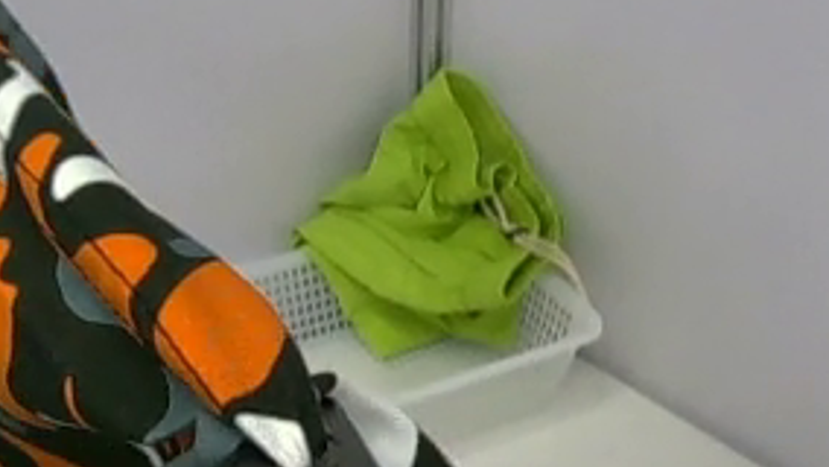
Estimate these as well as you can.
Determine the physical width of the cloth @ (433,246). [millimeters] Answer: 244 mm, roughly.
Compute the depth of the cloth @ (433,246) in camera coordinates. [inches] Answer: I'd estimate 45.7 in.
